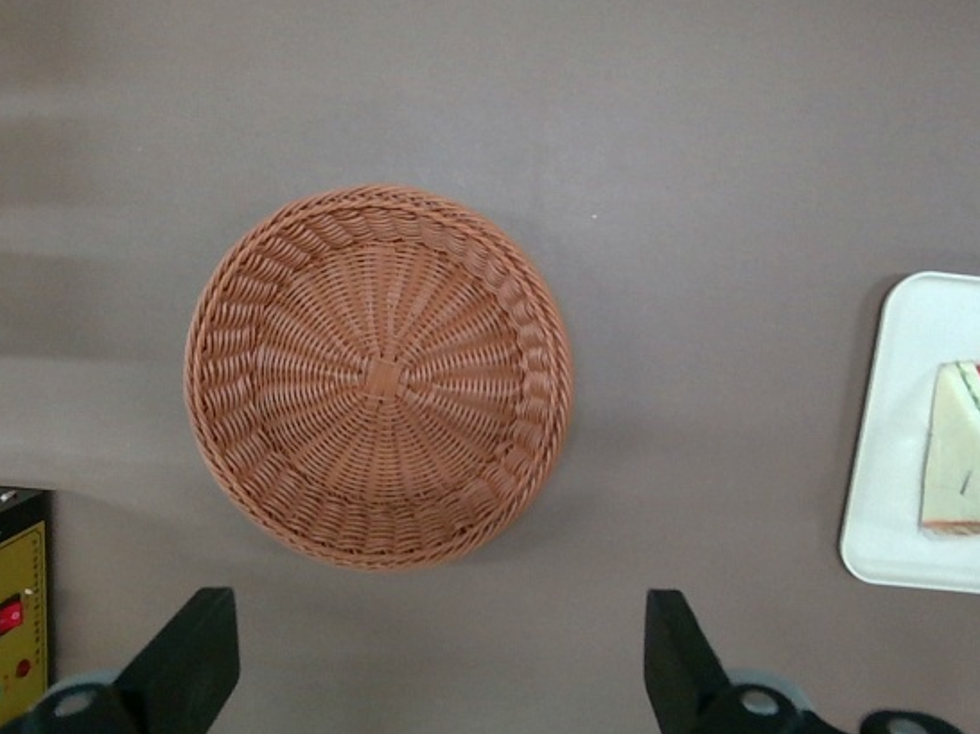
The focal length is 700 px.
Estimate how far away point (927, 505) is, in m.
0.585
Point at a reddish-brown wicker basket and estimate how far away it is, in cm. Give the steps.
Pixel: (379, 372)
Edge pixels: (185, 376), (569, 376)
Size in pixels = 569 - 185 = 384 px
True size ≈ 29.0 cm
Depth = focal length * true size / size in pixels = 700 * 29.0 / 384 = 52.9 cm
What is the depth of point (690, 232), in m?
0.561
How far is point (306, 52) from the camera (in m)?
0.543
